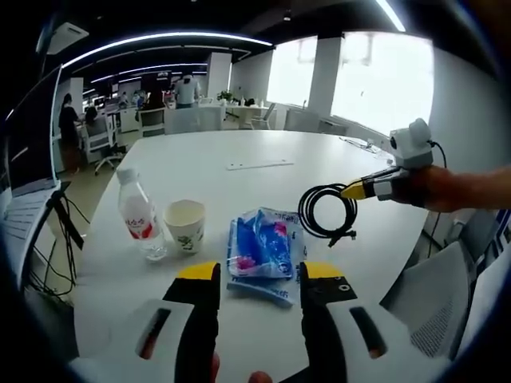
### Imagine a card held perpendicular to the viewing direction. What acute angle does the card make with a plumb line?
About 32°.

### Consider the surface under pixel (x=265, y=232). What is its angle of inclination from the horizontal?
About 23°.

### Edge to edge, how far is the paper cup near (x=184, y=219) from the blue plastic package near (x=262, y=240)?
About 5 cm.

